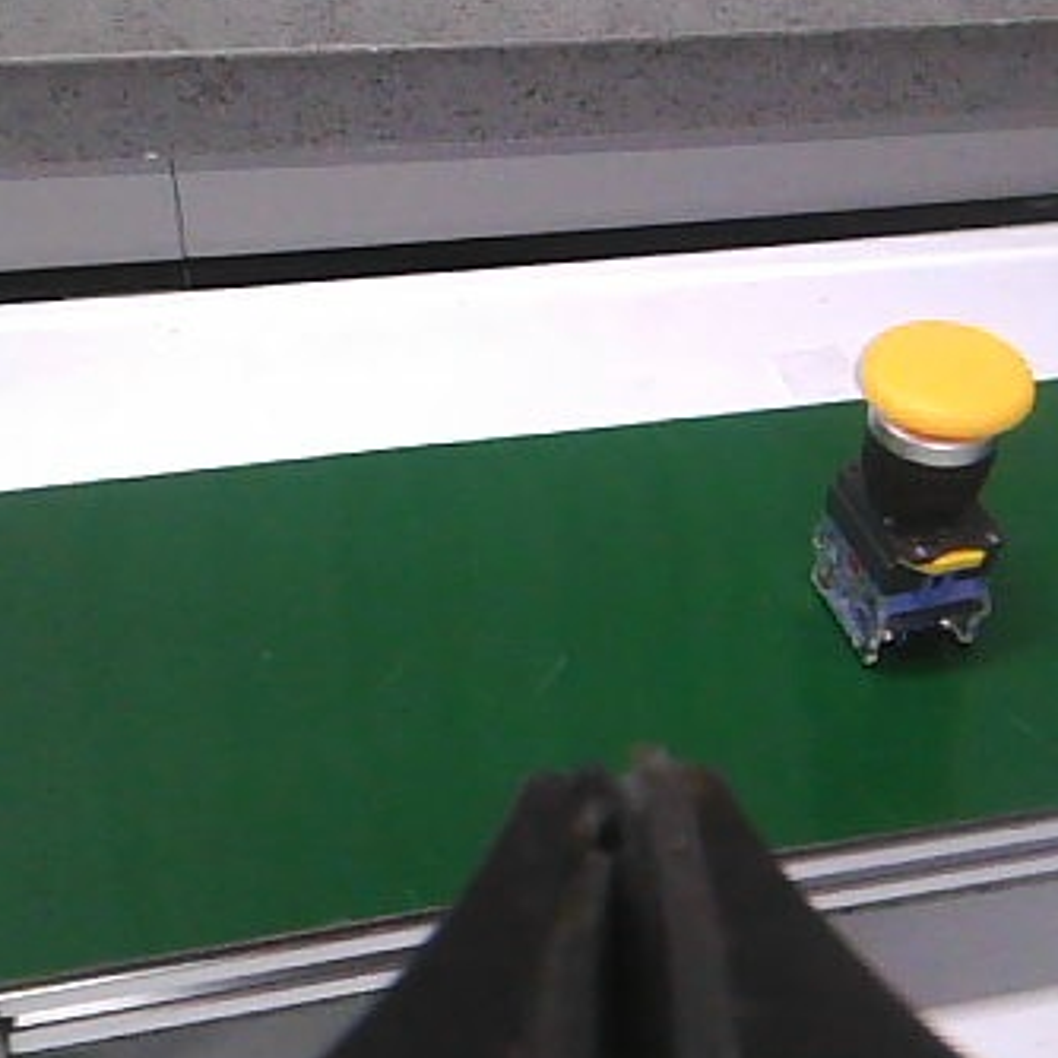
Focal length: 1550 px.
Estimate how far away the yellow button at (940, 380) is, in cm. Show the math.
Physical span ≈ 3.6 cm
Edge pixels: (860, 380), (1031, 380)
Span in pixels = 1031 - 860 = 171 px
Distance = focal length × physical span / span in pixels = 1550 × 3.6 / 171 = 32.6 cm
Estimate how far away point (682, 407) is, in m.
0.554
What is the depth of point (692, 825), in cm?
10.3
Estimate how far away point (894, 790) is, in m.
0.337
